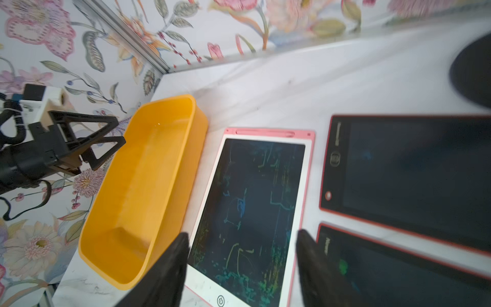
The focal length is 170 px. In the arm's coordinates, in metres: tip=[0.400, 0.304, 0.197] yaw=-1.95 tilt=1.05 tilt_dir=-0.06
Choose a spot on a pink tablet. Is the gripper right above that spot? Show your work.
Pink tablet: pixel (252, 199)
Going straight down, the gripper lands at: (303, 248)
Offset right in the image ~ -0.072 m
Offset up in the image ~ 0.066 m
Image right, in the arm's axes = (cos(yaw), sin(yaw)) = (cos(-1.95), sin(-1.95)) = (-0.370, -0.929)
Image up, in the arm's axes = (-sin(yaw), cos(yaw)) = (0.929, -0.370)
Move = offset right * image right + offset up * image up = -0.072 * (-0.370, -0.929) + 0.066 * (0.929, -0.370) = (0.088, 0.042) m
Goal = tip + move = (0.400, 0.304) + (0.088, 0.042) = (0.488, 0.346) m
Distance to move = sqrt(0.088**2 + 0.042**2) = 0.098 m
Lined up (within 0.02 m)? 0.098 >= 0.02, so no
